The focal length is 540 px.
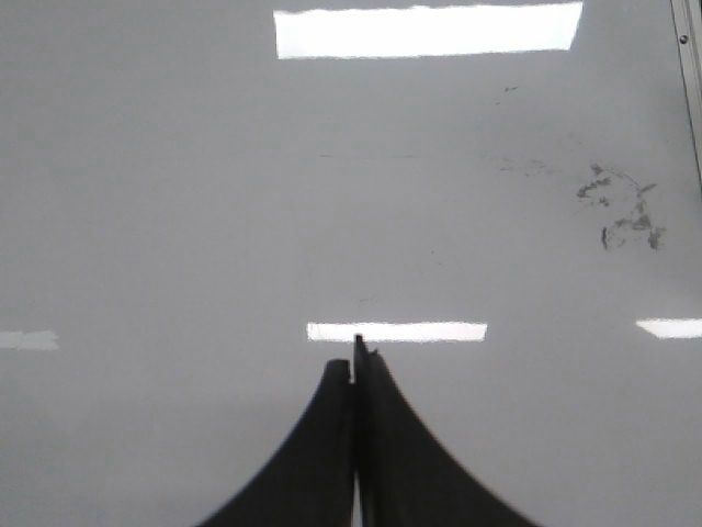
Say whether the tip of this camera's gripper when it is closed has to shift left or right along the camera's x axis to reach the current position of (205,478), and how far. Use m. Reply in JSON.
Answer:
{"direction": "left", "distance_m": 0.088}

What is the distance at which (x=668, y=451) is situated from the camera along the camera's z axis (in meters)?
0.323

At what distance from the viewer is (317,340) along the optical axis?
341 mm

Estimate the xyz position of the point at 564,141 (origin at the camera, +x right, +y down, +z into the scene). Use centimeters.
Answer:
(14.6, -7.4, 36.7)

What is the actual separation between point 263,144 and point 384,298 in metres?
0.133

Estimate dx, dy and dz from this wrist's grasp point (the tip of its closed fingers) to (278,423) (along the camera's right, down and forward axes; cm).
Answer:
(-4.5, 7.3, 21.4)

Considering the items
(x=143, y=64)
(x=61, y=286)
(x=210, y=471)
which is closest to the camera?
(x=210, y=471)

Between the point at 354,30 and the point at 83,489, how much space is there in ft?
1.137

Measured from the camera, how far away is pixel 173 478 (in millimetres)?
325

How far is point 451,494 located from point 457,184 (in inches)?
12.21

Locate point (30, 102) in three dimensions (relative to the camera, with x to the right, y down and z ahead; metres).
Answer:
(-0.222, -0.103, 0.381)

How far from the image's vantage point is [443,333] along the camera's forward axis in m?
0.340

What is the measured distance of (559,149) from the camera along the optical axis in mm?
366

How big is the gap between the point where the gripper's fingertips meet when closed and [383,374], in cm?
1.5

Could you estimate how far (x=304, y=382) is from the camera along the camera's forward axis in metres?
0.335

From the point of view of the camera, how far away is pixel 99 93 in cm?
38.1

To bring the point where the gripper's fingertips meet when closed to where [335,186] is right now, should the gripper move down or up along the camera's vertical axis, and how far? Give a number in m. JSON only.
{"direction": "up", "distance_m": 0.075}

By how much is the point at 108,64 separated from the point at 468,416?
13.43 inches

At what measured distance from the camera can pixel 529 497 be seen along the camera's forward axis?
1.047 ft

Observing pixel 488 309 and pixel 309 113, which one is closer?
pixel 488 309

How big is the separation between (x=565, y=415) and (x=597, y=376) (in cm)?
3.2

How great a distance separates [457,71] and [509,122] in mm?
51

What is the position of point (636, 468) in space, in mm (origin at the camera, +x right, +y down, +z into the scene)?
(171, 128, 322)

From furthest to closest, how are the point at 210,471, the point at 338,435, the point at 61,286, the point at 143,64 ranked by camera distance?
the point at 143,64
the point at 61,286
the point at 210,471
the point at 338,435

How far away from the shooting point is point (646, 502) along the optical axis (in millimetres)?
318

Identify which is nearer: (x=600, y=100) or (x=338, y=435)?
(x=338, y=435)

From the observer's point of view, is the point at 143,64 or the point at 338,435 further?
the point at 143,64
